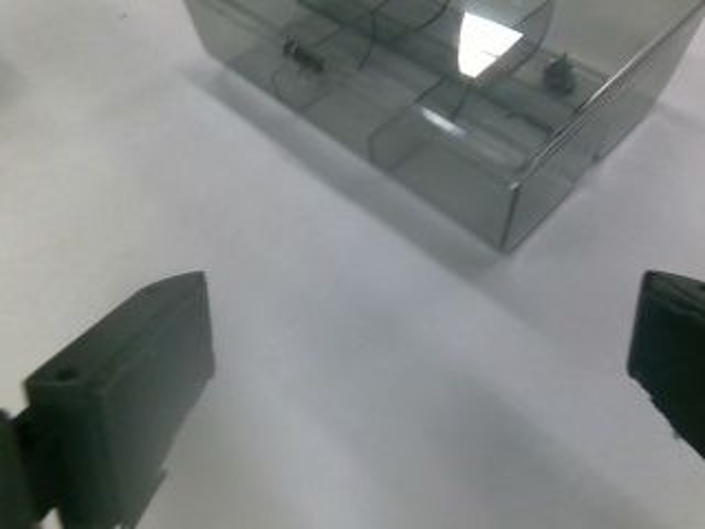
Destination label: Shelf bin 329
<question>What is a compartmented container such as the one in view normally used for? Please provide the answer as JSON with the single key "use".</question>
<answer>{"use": "storing and sorting small items"}</answer>
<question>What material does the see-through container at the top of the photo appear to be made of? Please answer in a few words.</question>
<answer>Transparent plastic</answer>
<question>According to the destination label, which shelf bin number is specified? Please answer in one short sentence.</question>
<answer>The label specifies shelf bin 329.</answer>
<question>I'm trying to figure out if pixel (x=675, y=197) or pixel (x=197, y=168) is closer to the camera. Which? Reply in plain English.</question>
<answer>Pixel (x=675, y=197), I think.</answer>
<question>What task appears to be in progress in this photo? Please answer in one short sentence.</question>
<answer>A gripper with open jaws appears to be positioned near a transparent container, possibly to handle it or its contents.</answer>
